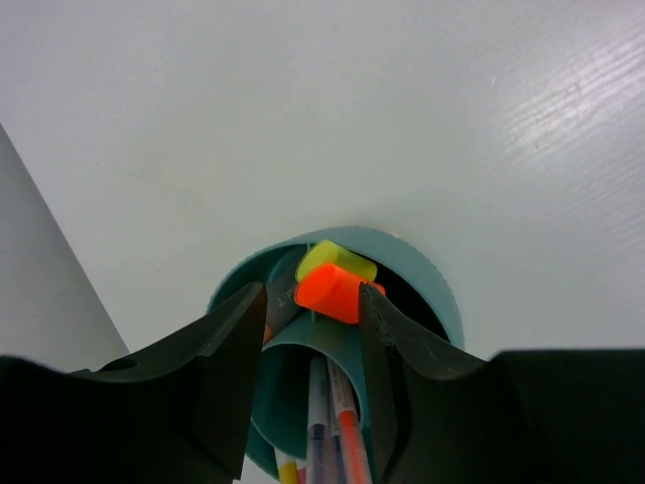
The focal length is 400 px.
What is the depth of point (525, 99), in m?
0.236
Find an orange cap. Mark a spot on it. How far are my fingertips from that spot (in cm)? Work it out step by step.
Where the fingertips would meet: at (308, 291), depth ≈ 14.9 cm
Orange cap: at (328, 291), depth ≈ 16.5 cm
Forward = object depth − fingertip depth = 16.5 − 14.9 = 1.6 cm
Right of the fingertips ≈ 0.7 cm
Down from the fingertips ≈ 0.2 cm
Distance = √(forward² + right² + down²) = √(1.6² + 0.7² + 0.2²) = 1.8 cm
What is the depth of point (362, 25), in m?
0.260
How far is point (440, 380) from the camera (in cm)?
4.2
